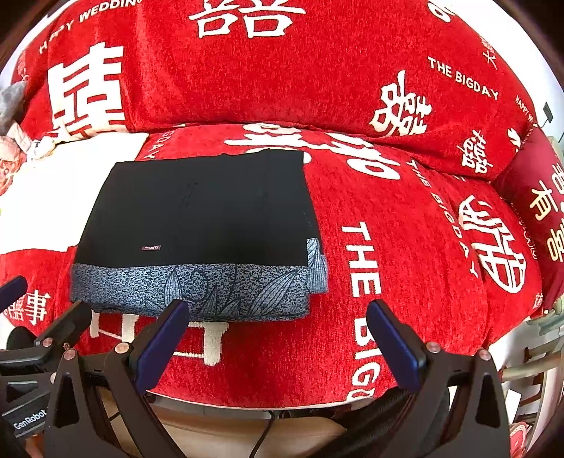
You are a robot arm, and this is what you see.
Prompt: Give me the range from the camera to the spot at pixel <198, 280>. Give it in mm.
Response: 169 millimeters from the camera.

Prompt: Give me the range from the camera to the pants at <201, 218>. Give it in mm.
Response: 204 millimeters from the camera.

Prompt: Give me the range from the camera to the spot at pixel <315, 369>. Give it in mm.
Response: 207 millimeters from the camera.

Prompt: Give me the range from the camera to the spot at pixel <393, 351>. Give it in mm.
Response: 76 millimeters from the camera.

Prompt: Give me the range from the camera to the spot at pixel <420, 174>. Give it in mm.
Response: 443 millimeters from the camera.

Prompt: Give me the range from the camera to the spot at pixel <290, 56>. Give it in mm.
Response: 327 millimeters from the camera.

